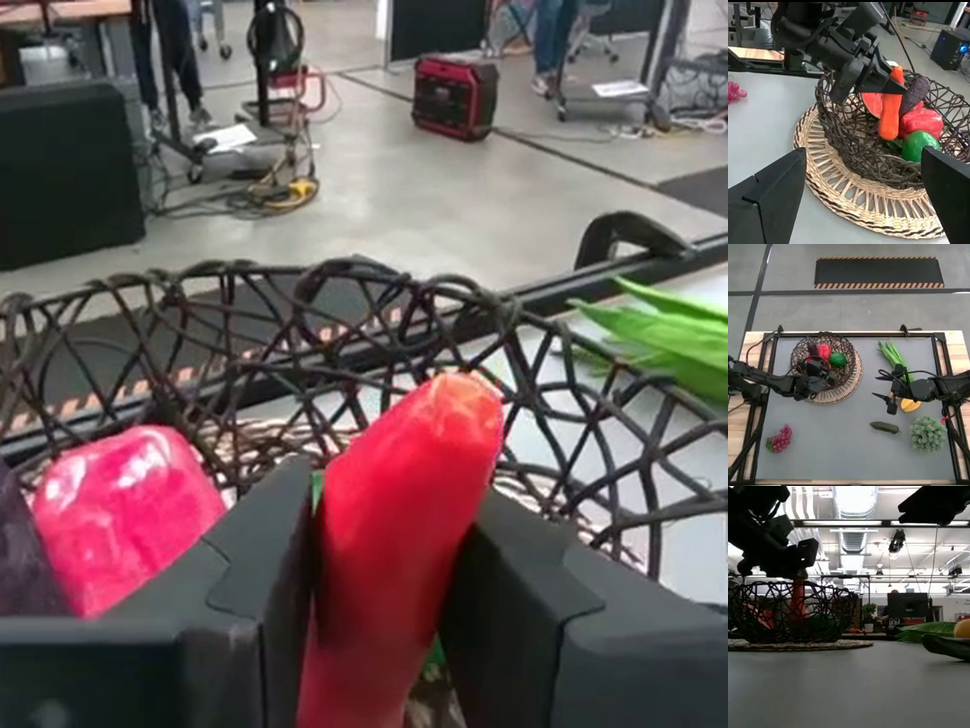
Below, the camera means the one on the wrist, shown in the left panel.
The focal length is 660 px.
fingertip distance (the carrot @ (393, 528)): 30 millimetres
